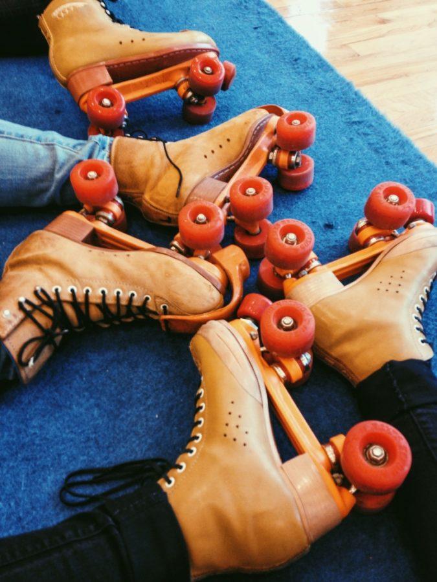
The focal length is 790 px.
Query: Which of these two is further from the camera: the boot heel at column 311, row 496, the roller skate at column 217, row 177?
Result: the roller skate
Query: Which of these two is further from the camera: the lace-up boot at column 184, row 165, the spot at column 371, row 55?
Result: the spot at column 371, row 55
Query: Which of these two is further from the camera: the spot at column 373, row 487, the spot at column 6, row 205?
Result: the spot at column 6, row 205
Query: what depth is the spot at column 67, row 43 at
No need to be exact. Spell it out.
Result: one hundred one centimetres
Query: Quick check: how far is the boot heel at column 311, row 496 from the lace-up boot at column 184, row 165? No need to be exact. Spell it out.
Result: forty-one centimetres
